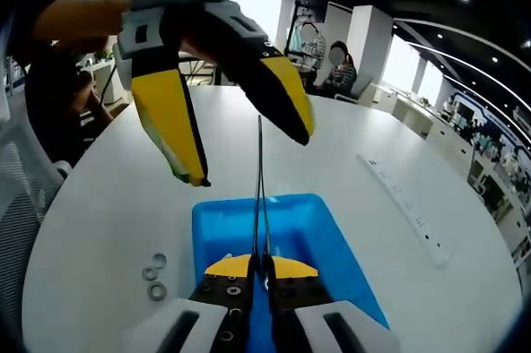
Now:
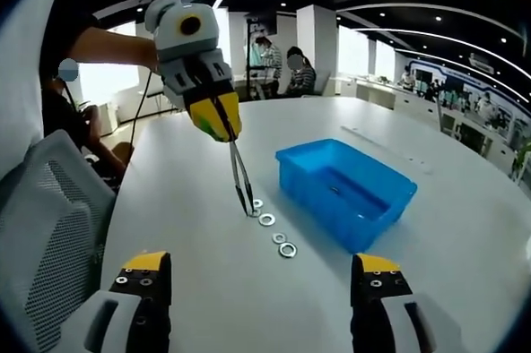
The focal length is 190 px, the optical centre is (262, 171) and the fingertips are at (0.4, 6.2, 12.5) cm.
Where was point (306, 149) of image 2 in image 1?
[259, 206]
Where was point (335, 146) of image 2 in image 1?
[314, 207]
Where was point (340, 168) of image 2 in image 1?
[311, 242]
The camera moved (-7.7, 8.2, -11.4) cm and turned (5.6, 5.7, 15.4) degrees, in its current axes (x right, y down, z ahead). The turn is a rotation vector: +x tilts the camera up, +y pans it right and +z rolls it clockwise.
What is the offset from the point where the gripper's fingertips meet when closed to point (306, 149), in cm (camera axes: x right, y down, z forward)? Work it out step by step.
Same point in image 1: (259, 206)
Lens distortion: small
With the camera's turn undone = (259, 206) rotated by (-5.6, -5.7, -15.4) degrees = (252, 228)
Shift in y = 228 − 149 = 79 px
Pixels from centre = 228 − 171 = 57 px
Depth = (focal length × move down − pixels from centre × move ahead) / shift = (190 × 8.2 − 57 × (-11.4)) / 79 = (1558 − (-649.8)) / 79 = 2207.8 / 79 = 27.9 cm
Right of the camera ≈ 6.6 cm
Down from the camera ≈ -3.4 cm
Offset = (right, down, depth) − fingertips = (6.6, -3.4, 27.9) − (0.4, 6.2, 12.5) = (6.2, -9.6, 15.4) cm
Is that point where the fingertips would close? no
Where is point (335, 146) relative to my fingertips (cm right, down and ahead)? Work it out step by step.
Same point in image 1: (314, 207)
Lens distortion: small
With the camera's turn undone = (314, 207) rotated by (-5.6, -5.7, -15.4) degrees = (305, 213)
Shift in y = 213 − 146 = 67 px
Pixels from centre = 213 − 171 = 42 px
Depth = (focal length × move down − pixels from centre × move ahead) / shift = (190 × 8.2 − 42 × (-11.4)) / 67 = (1558 − (-478.8)) / 67 = 2036.8 / 67 = 30.4 cm
Right of the camera ≈ 12.4 cm
Down from the camera ≈ -4.2 cm
Offset = (right, down, depth) − fingertips = (12.4, -4.2, 30.4) − (0.4, 6.2, 12.5) = (12.0, -10.4, 17.9) cm
Is that point where the fingertips would close? no
